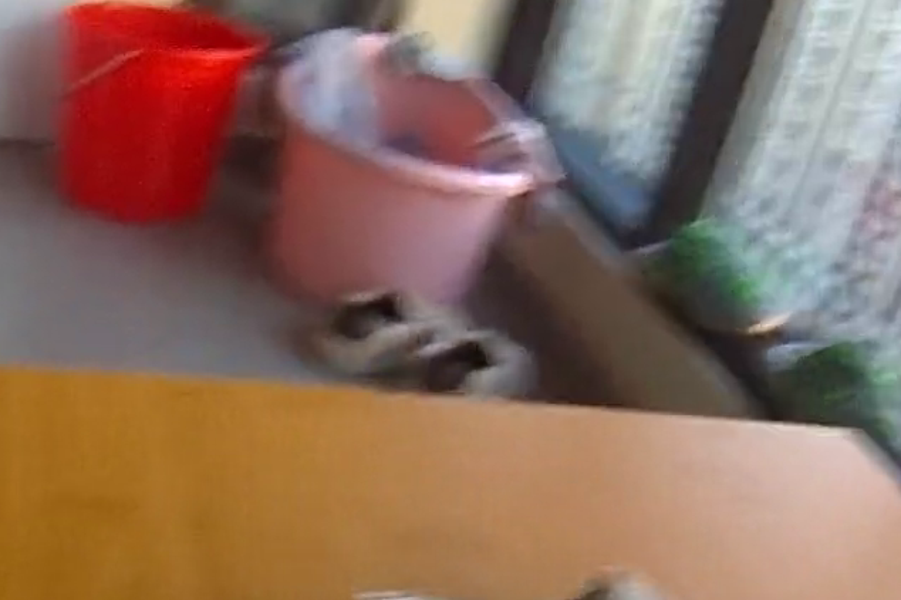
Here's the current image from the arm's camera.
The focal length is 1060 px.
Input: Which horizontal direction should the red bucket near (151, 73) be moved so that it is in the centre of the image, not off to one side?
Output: Right.
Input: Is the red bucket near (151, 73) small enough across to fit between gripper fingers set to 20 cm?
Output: No.
